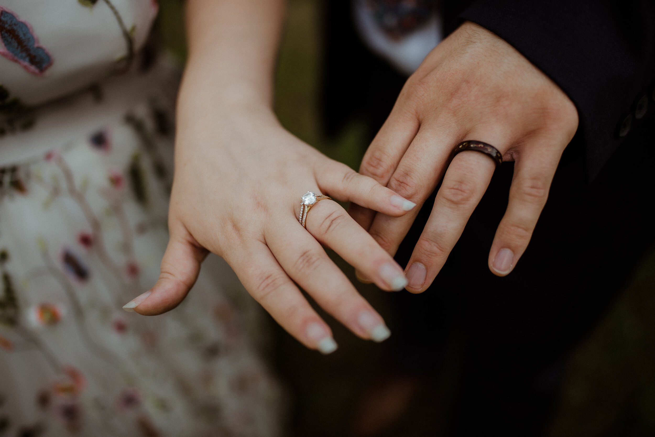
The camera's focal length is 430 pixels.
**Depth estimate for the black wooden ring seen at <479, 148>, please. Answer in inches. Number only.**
8.0

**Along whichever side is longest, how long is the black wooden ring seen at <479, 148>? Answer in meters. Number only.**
0.022

